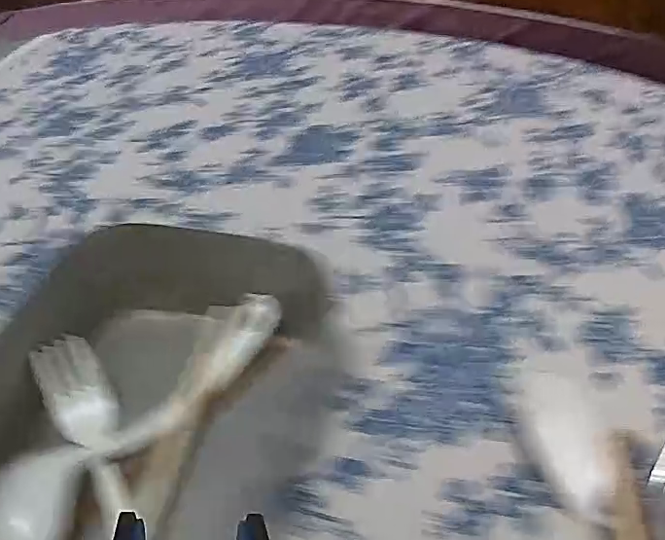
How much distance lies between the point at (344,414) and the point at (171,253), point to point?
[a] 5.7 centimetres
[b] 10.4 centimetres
b
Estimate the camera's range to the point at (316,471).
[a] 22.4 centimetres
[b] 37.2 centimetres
a
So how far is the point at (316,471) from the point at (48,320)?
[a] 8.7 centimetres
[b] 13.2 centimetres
b
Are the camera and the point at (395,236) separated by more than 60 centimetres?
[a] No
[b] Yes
a
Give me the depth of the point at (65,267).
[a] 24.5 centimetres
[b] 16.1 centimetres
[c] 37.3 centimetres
a
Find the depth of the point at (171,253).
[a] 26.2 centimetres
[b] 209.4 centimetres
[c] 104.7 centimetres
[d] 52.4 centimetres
a
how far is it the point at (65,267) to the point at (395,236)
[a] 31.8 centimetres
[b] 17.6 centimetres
b
